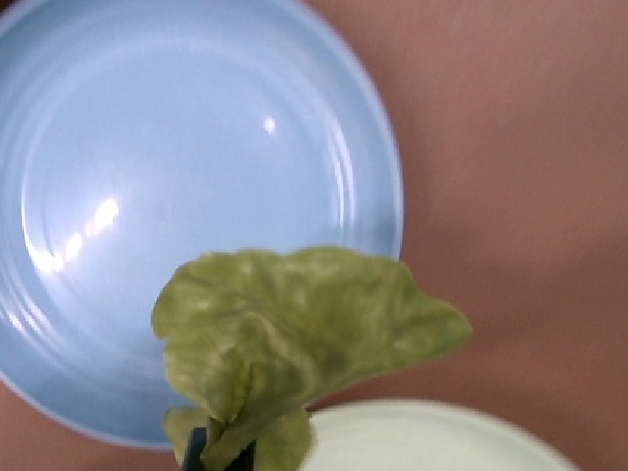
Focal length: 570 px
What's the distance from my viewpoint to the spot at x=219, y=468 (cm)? 13.5
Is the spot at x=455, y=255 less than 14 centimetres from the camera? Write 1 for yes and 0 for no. 0
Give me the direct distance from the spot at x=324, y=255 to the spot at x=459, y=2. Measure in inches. 5.9
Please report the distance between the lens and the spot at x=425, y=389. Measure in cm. 25.8
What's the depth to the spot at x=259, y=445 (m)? 0.145
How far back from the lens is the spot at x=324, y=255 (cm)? 15.2
